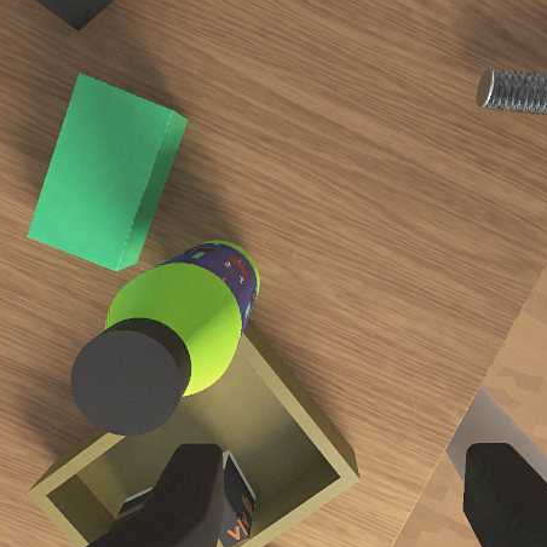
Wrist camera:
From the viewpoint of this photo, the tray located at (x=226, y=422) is 0.292 meters away.
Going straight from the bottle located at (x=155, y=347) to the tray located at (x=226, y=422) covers 0.177 meters.
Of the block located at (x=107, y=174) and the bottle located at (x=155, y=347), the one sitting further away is the block.
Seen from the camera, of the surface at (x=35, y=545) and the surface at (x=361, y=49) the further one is the surface at (x=35, y=545).
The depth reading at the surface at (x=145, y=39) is 0.261 meters.
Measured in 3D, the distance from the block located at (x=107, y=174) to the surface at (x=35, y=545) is 0.243 meters.
